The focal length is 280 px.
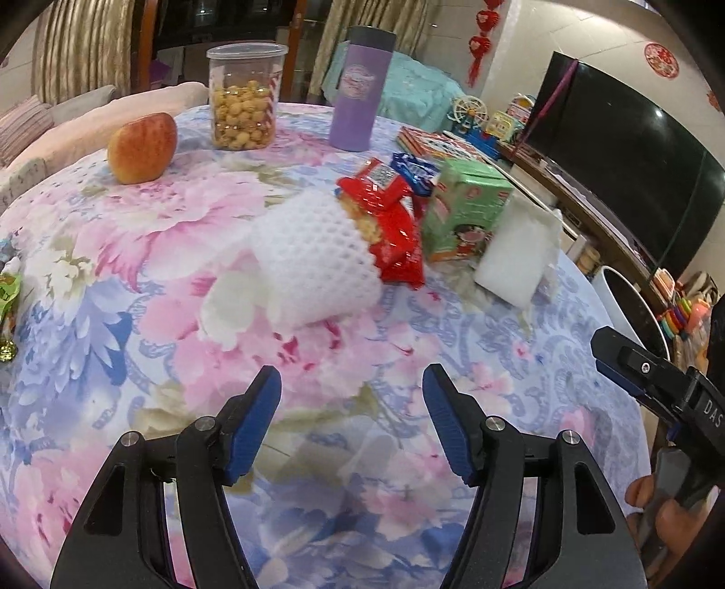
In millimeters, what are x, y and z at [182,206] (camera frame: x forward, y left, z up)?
(212, 150, 83)

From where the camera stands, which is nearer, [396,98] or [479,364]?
[479,364]

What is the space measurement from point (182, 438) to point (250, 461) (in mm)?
22

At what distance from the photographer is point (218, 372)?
13.2 cm

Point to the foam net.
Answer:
(313, 263)

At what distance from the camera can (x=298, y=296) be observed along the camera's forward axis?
0.467ft

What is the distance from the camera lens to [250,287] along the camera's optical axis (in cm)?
17.2

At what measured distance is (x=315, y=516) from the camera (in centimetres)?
9.6

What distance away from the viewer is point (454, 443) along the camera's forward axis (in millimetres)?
74

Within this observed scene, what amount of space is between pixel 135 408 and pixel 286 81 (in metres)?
2.820

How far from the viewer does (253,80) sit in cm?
24.9

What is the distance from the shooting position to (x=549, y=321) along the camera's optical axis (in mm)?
213

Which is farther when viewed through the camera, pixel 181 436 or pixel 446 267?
pixel 446 267

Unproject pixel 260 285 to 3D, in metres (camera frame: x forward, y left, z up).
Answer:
(0.175, 0.057, 0.008)

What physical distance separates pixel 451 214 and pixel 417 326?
0.084 metres

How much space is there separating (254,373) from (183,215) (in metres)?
0.159

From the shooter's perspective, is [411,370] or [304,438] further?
[411,370]

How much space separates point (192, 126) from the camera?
0.364 m
